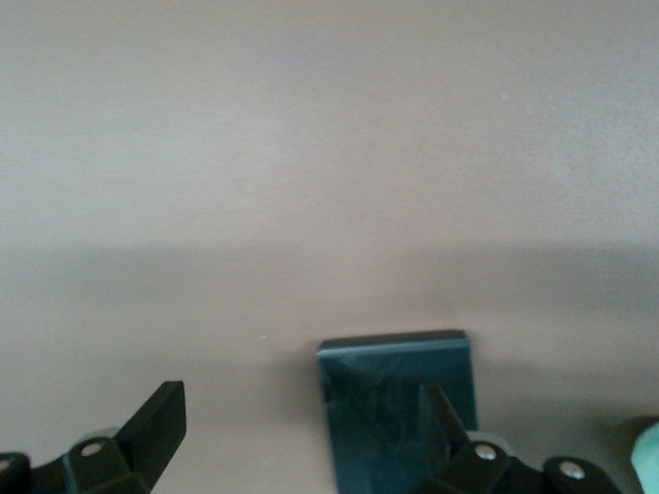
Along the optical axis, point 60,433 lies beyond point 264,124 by 3.8 cm.
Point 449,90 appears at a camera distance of 18.1 cm.
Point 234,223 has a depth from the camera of 20.3 cm.
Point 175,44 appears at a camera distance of 19.7 cm.
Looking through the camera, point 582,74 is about 17.2 cm away.
